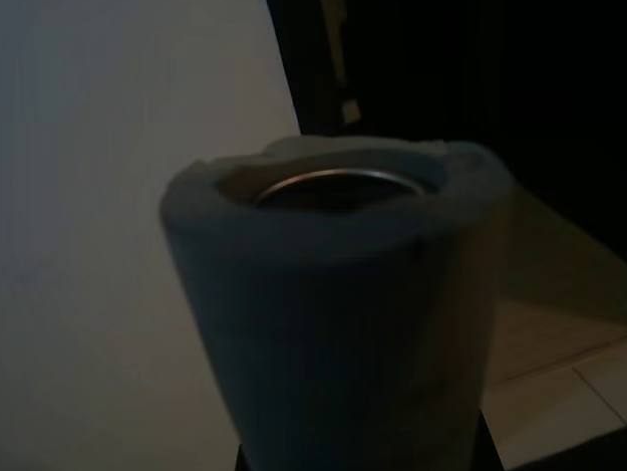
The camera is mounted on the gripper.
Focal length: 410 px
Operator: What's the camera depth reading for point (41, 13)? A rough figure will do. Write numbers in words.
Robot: Two hundred forty-seven millimetres.
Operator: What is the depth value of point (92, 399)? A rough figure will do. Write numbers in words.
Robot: Four hundred eighteen millimetres.
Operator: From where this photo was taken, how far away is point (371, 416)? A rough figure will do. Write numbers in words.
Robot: Sixty-nine millimetres.
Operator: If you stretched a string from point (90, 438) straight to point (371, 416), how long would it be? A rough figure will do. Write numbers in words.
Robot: Four hundred ninety-three millimetres.
